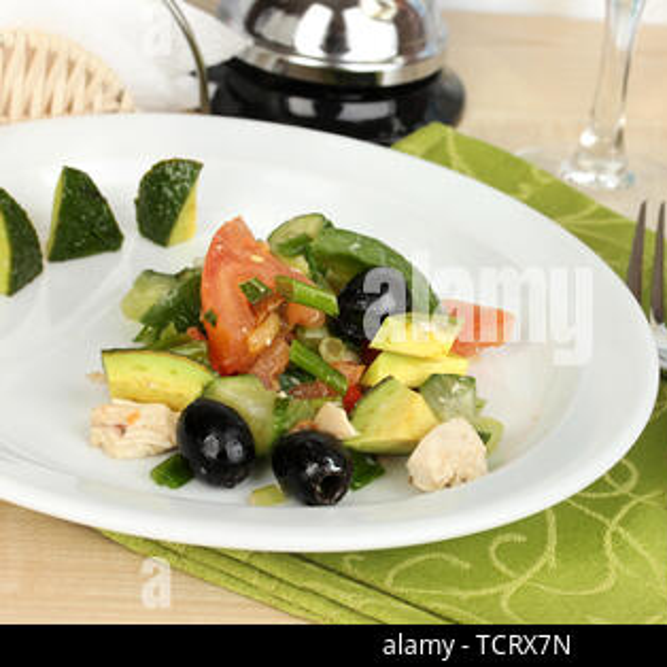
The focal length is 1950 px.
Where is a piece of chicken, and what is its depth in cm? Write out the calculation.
Pixel: (132, 430)
Edge pixels: (90, 428), (175, 430)
Span in pixels = sqrt((175 - 90)^2 + (430 - 428)^2) = 85 px
Physical span: about 2.9 cm
Depth = focal length * physical span / span in pixels = 1950 * 2.9 / 85 = 66.5 cm
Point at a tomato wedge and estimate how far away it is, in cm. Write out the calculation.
Pixel: (230, 298)
Edge pixels: (226, 374), (245, 224)
Span in pixels = sqrt((245 - 226)^2 + (374 - 224)^2) = 151 px
Physical span: about 5.6 cm
Depth = focal length * physical span / span in pixels = 1950 * 5.6 / 151 = 72.3 cm
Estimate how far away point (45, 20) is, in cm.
88.9
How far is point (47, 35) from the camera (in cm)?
88.1
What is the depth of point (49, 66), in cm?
89.4
